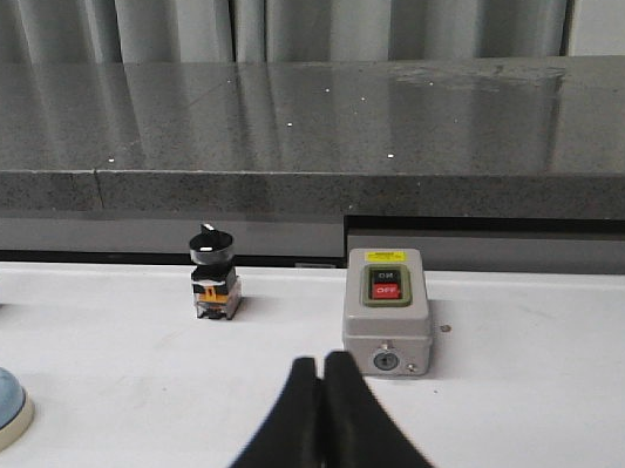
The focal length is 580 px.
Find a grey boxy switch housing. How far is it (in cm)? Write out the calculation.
Position in the image: (387, 330)
Edges: (344, 312), (429, 312)
Size in the image = 429 - 344 = 85 px
Actual size ≈ 5.6 cm
Depth = focal length × actual size / size in the image = 580 × 5.6 / 85 = 38.2 cm
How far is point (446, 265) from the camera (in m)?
0.531
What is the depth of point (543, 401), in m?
0.370
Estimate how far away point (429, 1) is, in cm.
104.9
